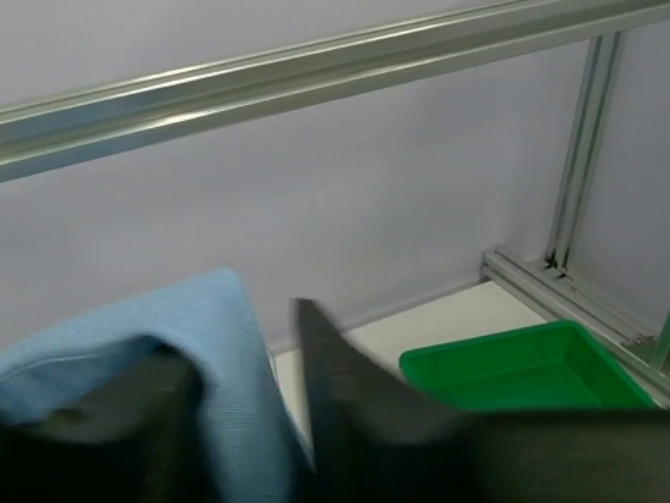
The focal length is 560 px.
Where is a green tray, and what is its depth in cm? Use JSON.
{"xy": [545, 366], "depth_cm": 74.2}
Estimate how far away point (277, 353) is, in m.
0.826
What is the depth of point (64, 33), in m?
0.529
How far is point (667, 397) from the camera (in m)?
0.661
